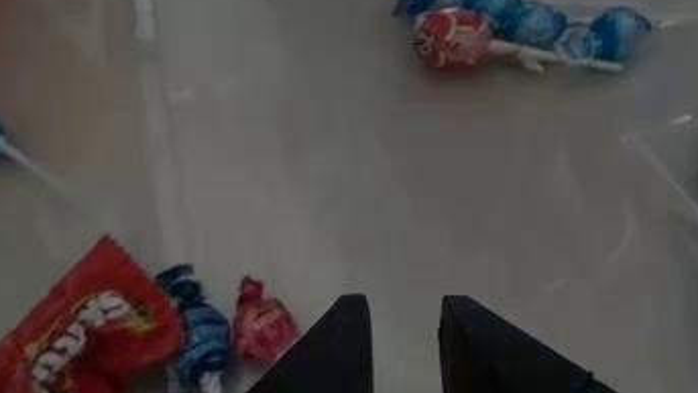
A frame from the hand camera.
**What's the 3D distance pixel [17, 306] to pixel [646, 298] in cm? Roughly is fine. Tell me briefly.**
Somewhere around 22 cm.

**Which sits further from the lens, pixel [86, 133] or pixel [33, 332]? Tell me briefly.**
Pixel [86, 133], by depth.

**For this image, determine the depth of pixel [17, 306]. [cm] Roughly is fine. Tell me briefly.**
The depth is 24 cm.

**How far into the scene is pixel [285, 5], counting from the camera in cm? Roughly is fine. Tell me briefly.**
Estimated at 33 cm.

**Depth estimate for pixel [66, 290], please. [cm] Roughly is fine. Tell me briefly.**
Roughly 23 cm.

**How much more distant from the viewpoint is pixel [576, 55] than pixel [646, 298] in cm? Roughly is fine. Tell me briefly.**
Roughly 6 cm farther from the camera.

